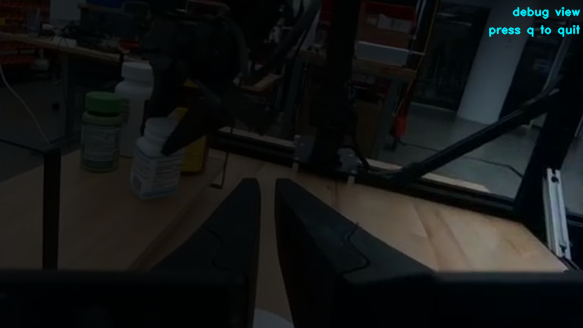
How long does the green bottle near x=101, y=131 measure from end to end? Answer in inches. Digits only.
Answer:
4.0
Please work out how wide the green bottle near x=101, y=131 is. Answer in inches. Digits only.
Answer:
1.8
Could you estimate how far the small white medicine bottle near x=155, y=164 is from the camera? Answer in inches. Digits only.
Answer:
16.9
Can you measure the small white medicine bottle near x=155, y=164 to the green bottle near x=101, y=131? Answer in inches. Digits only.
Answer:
3.7
